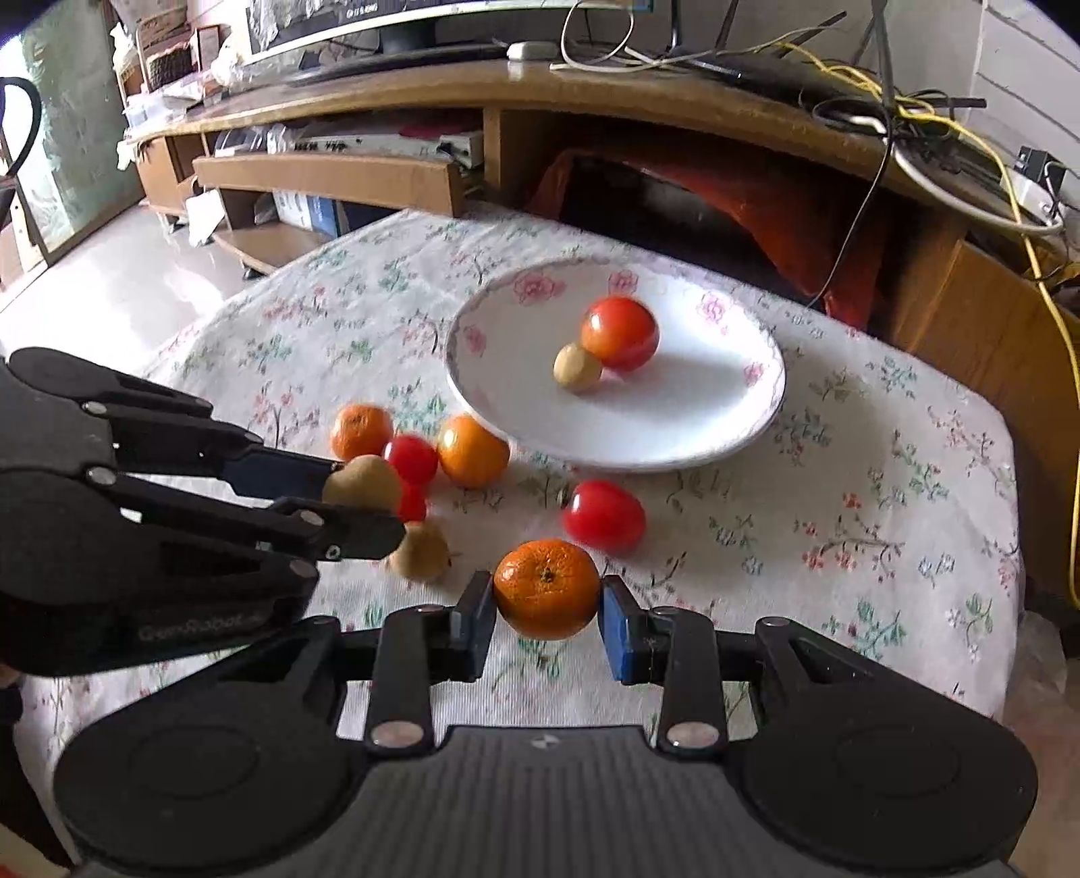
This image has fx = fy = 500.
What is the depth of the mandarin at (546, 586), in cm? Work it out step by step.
True size ≈ 2.8 cm
Endpoints: (546, 538), (546, 640)
Apparent size = 640 - 538 = 102 px
Distance = focal length · true size / apparent size = 500 · 2.8 / 102 = 13.7 cm
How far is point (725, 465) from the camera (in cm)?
24.2
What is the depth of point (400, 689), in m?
0.07
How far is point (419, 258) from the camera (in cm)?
37.6
